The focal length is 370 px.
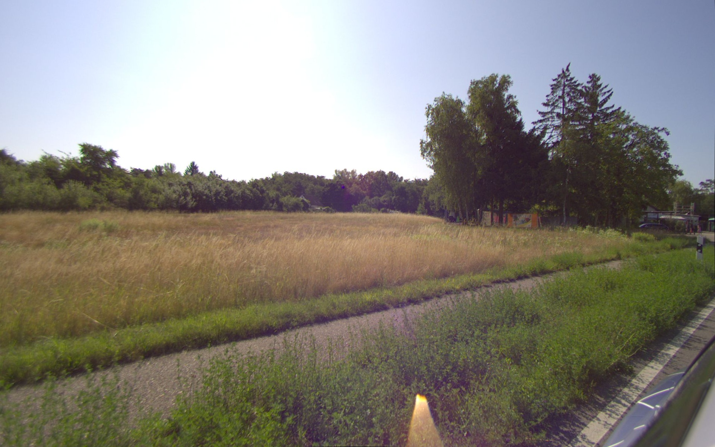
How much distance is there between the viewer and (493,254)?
1140cm

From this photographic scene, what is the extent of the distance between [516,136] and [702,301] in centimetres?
3763

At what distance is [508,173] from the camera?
39.6m

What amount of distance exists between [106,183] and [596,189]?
66012 millimetres

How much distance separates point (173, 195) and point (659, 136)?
200 ft

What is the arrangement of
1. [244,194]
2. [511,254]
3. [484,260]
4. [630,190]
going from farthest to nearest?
[244,194], [630,190], [511,254], [484,260]

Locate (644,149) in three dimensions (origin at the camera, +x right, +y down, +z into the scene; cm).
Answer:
(2570, -589, 3251)

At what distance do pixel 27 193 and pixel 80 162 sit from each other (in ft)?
61.9

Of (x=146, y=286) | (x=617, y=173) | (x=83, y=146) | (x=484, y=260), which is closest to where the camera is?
(x=146, y=286)

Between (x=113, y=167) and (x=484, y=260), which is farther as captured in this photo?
(x=113, y=167)

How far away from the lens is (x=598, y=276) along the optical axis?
6756 millimetres

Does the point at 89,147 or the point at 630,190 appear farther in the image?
the point at 89,147

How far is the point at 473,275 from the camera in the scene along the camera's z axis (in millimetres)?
9281

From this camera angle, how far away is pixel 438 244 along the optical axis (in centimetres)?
1142

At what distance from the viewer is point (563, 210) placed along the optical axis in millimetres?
36452

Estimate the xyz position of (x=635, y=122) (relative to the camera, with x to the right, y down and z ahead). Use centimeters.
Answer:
(2765, -909, 3614)

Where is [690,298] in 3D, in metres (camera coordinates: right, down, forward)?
(5.56, 1.26, 6.08)

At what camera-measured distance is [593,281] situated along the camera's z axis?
24.2 ft

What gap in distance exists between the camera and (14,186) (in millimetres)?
38547

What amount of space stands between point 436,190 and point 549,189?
557 inches

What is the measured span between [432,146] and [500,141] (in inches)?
297

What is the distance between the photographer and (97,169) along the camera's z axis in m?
57.7

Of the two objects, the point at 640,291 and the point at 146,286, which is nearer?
the point at 146,286
